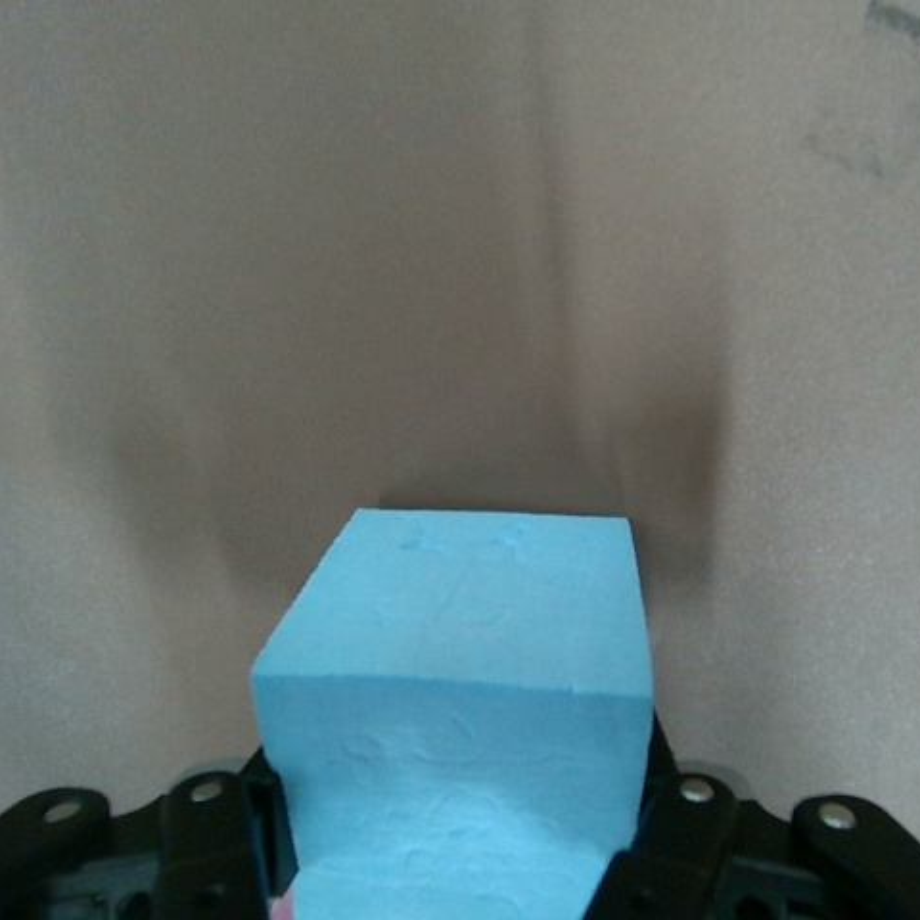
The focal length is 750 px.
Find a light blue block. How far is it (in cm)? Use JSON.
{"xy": [455, 694], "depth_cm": 10.9}
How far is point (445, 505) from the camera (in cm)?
16.5
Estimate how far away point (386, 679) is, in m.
0.11
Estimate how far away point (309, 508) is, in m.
0.17
